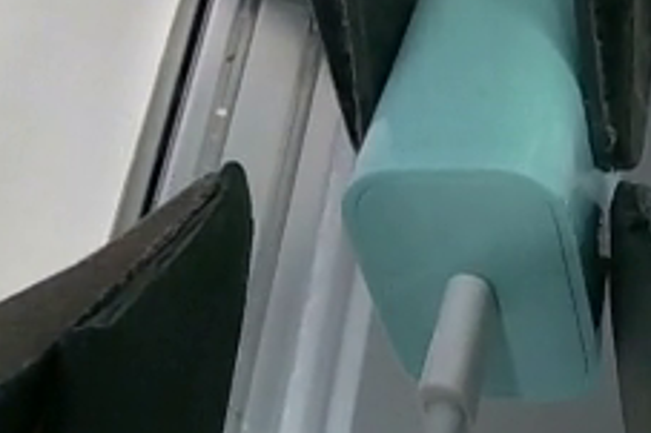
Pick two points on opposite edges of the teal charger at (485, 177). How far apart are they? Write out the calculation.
True span ≈ 3.2 cm
Edge pixels: (355, 171), (605, 183)
Span in pixels = √((605 − 355)² + (183 − 171)²) = 250 px
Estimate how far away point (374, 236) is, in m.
0.135
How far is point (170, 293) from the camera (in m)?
0.109
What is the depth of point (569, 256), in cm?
13.1
